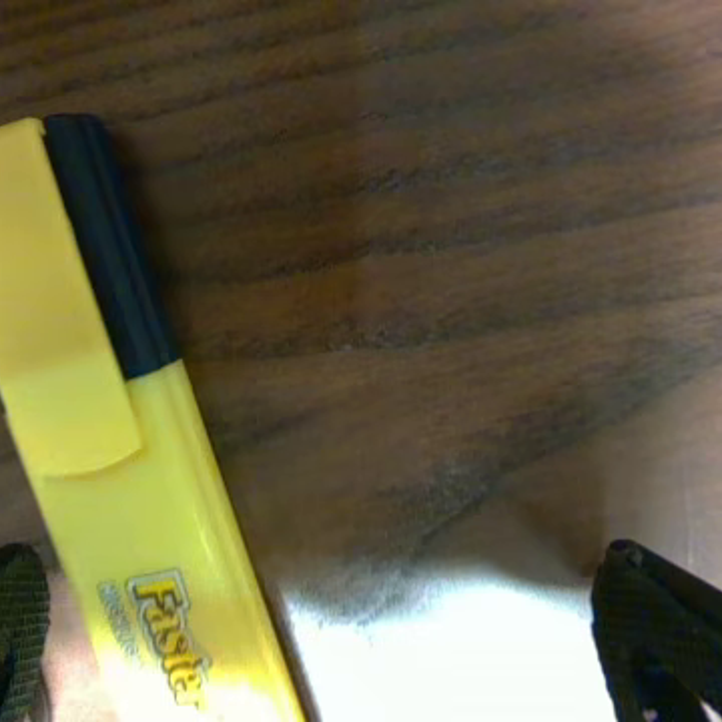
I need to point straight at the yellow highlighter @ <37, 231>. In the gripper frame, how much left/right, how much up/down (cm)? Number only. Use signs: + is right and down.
-3, -5
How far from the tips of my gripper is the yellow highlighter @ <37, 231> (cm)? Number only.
6
